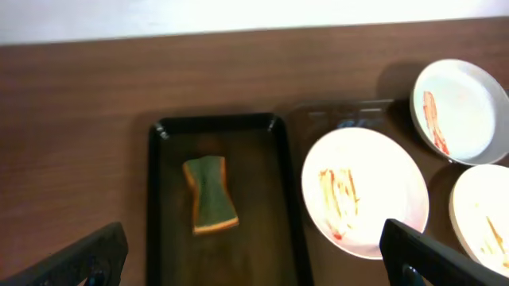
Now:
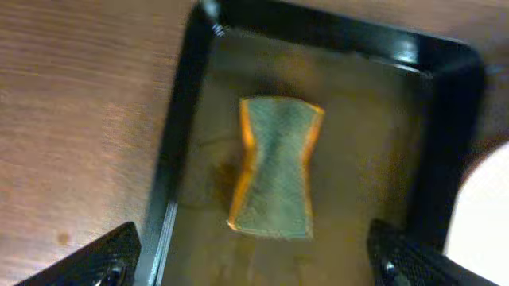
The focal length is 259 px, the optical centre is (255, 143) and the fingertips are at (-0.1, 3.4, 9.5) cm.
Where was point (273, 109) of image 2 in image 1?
[199, 163]
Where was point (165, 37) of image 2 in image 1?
[136, 148]
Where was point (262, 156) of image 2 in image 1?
[200, 187]
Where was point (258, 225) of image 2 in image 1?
[206, 222]
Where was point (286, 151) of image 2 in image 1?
[211, 181]
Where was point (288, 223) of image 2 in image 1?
[222, 216]
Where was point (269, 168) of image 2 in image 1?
[205, 191]
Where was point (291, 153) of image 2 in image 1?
[214, 181]
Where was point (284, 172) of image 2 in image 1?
[213, 192]
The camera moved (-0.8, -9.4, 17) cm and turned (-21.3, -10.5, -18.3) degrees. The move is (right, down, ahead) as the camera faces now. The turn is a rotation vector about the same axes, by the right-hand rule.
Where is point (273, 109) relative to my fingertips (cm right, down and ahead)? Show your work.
Same point in image 1: (199, 163)
Lens distortion: small
With the camera's turn undone = (199, 163) rotated by (21.3, 10.5, 18.3) degrees = (258, 55)
Disparity in y = 55 - 109 = -54 px
Pixels from centre = 55 - 143 = -88 px
Depth = (focal length × move down - pixels from centre × move ahead) / disparity = (259 × (-9.4) - (-88) × 17) / (-54) = (-2434.6 - (-1496)) / (-54) = -938.6 / (-54) = 17.4 cm
Right of the camera = (x - centre x) × depth / focal length = (273 - 255) × 17.4 / 259 = 1.2 cm
Down from the camera = (y - centre y) × depth / focal length = (109 - 143) × 17.4 / 259 = -2.3 cm
From the fingertips = (right, down, depth) - fingertips = (1.2, -2.3, 17.4) - (-0.1, 3.4, 9.5) = (1.3, -5.7, 7.9) cm
Is that point where the fingertips would close? no
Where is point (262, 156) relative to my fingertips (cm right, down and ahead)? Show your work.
Same point in image 1: (200, 187)
Lens distortion: small
With the camera's turn undone = (200, 187) rotated by (21.3, 10.5, 18.3) degrees = (252, 79)
Disparity in y = 79 - 156 = -77 px
Pixels from centre = 79 - 143 = -64 px
Depth = (focal length × move down - pixels from centre × move ahead) / disparity = (259 × (-9.4) - (-64) × 17) / (-77) = (-2434.6 - (-1088)) / (-77) = -1346.6 / (-77) = 17.5 cm
Right of the camera = (x - centre x) × depth / focal length = (262 - 255) × 17.5 / 259 = 0.5 cm
Down from the camera = (y - centre y) × depth / focal length = (156 - 143) × 17.5 / 259 = 0.9 cm
From the fingertips = (right, down, depth) - fingertips = (0.5, 0.9, 17.5) - (-0.1, 3.4, 9.5) = (0.6, -2.5, 8.0) cm
Is that point where the fingertips would close? no
